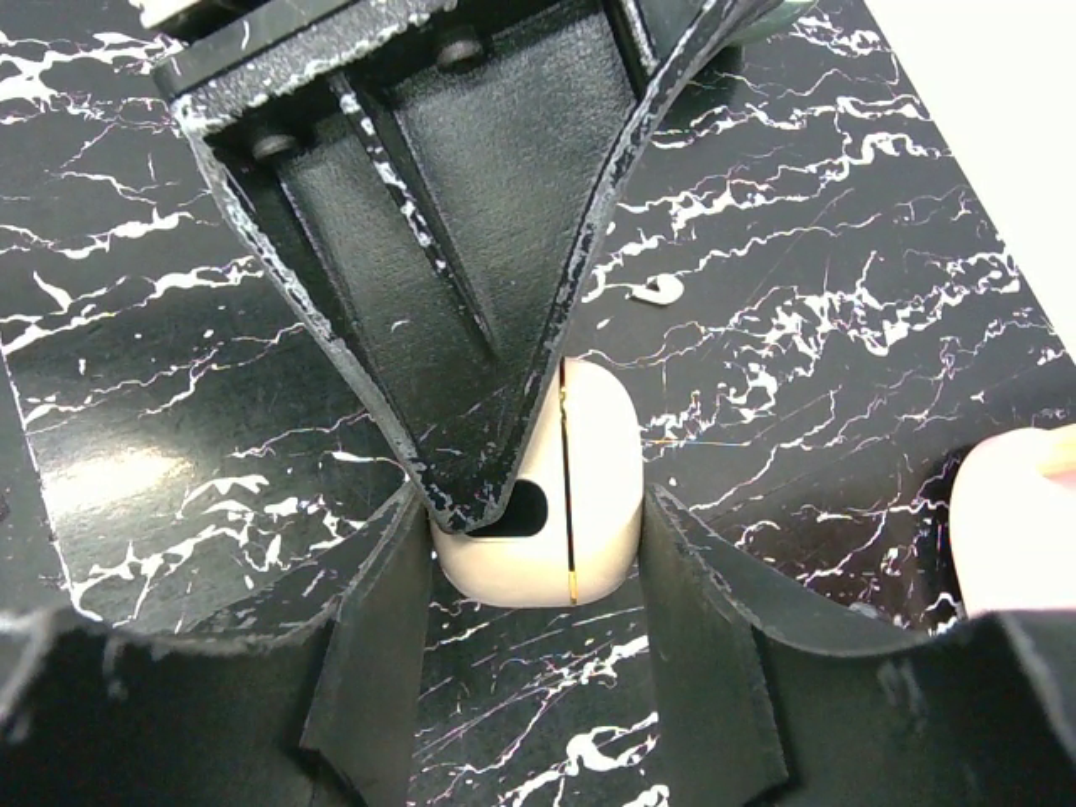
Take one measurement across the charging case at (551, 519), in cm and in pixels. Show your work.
Physical span ≈ 5.0 cm
Endpoints: (482, 603), (636, 418)
Span in pixels = sqrt((636 - 482)^2 + (603 - 418)^2) = 241 px
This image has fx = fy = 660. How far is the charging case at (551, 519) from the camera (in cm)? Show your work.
Depth = focal length * physical span / span in pixels = 660 * 5.0 / 241 = 13.7 cm
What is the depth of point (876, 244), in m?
0.509
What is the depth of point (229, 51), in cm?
8.3
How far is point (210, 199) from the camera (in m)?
0.340
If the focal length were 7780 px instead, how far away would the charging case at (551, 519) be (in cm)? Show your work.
Depth = focal length * physical span / span in pixels = 7780 * 5.0 / 241 = 161.4 cm
